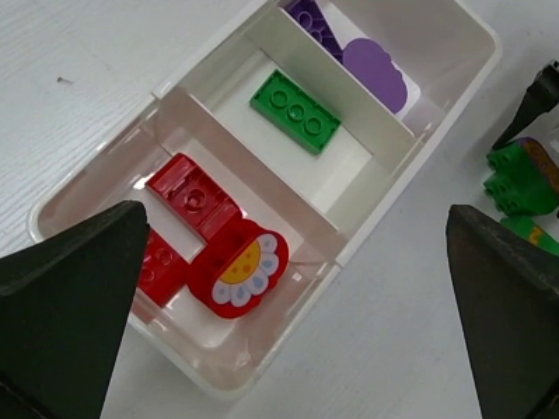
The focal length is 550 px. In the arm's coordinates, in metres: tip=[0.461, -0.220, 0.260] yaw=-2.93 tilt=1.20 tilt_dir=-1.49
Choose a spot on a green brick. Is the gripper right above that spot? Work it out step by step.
Green brick: pixel (297, 110)
Going straight down, the gripper lands at: (195, 274)
Gap right in the image ≈ 0.068 m
Gap up in the image ≈ 0.122 m
Image right, in the arm's axes = (cos(yaw), sin(yaw)) = (cos(-2.93), sin(-2.93)) = (-0.978, -0.210)
Image up, in the arm's axes = (-sin(yaw), cos(yaw)) = (0.210, -0.978)
Move = gap right × image right + gap up × image up = 0.068 × (-0.978, -0.210) + 0.122 × (0.210, -0.978) = (-0.041, -0.134) m
Target = tip + move = (0.461, -0.220) + (-0.041, -0.134) = (0.420, -0.354) m
Distance to move = √((-0.041)² + (-0.134)²) = 0.140 m
Lined up (within 0.02 m)? 0.140 ≥ 0.02, so no
